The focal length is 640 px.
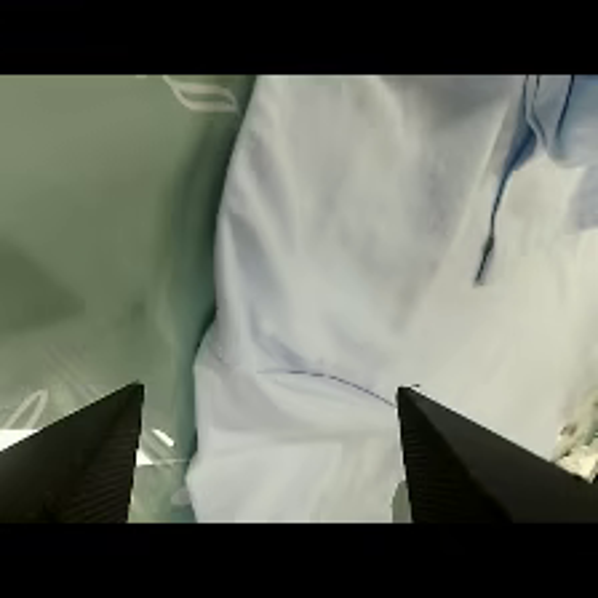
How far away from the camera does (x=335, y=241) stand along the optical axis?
23.8cm

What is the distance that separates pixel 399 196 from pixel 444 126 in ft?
0.105

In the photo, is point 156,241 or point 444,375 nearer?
point 156,241

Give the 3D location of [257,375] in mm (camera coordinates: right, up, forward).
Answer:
(-8, -25, 242)

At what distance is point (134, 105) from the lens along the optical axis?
0.513 ft

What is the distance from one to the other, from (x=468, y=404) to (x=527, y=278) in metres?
0.093

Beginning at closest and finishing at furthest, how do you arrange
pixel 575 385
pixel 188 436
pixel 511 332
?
pixel 188 436, pixel 511 332, pixel 575 385

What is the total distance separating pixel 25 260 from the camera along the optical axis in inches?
6.04

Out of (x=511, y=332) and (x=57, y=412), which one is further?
(x=511, y=332)

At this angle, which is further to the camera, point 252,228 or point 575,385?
point 575,385

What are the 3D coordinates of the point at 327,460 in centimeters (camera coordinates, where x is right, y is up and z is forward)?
(2.3, -7.3, 31.0)

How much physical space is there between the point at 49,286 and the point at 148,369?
0.048 metres

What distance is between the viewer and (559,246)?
0.413m

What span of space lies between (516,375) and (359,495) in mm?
189

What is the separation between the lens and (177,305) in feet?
0.647

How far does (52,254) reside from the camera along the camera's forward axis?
0.519 feet

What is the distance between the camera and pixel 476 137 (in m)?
0.271

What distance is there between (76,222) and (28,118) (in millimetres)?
28

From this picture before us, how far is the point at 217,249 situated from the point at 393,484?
0.810 ft

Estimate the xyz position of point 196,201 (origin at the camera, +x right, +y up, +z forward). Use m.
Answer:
(-0.024, 0.031, 0.184)

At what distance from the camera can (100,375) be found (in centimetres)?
18.6

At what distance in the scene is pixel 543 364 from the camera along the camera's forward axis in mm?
522

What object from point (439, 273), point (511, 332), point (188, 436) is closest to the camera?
point (188, 436)
